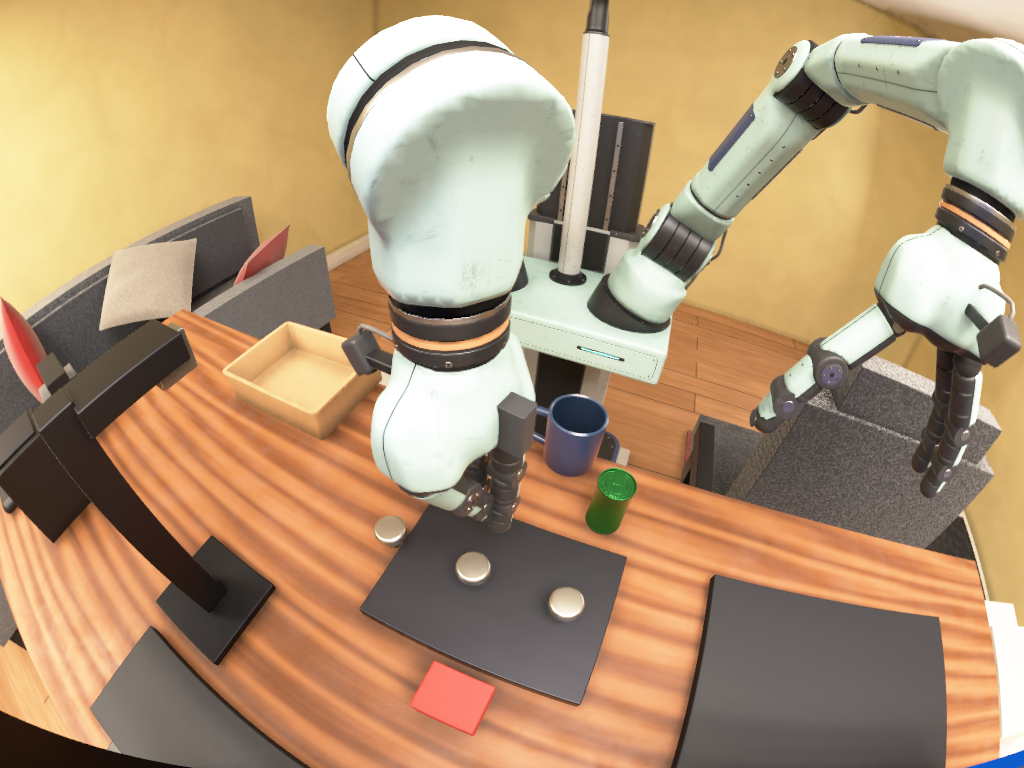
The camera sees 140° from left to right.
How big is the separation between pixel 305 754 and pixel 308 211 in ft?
10.727

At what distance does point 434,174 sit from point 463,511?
0.710ft

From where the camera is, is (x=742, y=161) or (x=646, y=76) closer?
(x=742, y=161)

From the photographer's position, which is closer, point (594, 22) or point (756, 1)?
point (594, 22)

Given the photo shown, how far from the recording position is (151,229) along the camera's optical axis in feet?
5.224

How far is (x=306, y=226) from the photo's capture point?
276.4 centimetres

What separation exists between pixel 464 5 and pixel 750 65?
2027 mm

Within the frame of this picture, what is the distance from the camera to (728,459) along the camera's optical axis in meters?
1.016

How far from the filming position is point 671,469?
169.5 centimetres

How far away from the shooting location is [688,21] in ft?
5.788

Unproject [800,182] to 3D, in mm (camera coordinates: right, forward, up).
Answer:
(1914, 2086, 1337)

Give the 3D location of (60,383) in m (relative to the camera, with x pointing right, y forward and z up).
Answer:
(-0.800, 0.428, 0.001)

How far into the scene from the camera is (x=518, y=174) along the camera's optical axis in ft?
0.469

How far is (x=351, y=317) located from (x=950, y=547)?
3.638m

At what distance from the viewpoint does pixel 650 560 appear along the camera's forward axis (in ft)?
1.468

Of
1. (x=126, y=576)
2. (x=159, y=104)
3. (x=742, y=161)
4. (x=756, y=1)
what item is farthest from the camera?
(x=756, y=1)

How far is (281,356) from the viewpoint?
69.8 centimetres

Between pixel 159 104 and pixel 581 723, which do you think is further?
pixel 159 104

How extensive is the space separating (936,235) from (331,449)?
68.0cm

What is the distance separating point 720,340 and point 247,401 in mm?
2726

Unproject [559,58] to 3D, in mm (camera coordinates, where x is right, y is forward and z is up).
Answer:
(323, 2229, 2211)

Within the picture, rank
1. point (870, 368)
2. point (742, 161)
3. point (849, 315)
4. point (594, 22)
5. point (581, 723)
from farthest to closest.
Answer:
point (849, 315), point (594, 22), point (742, 161), point (870, 368), point (581, 723)

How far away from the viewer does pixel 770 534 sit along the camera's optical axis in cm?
47.0
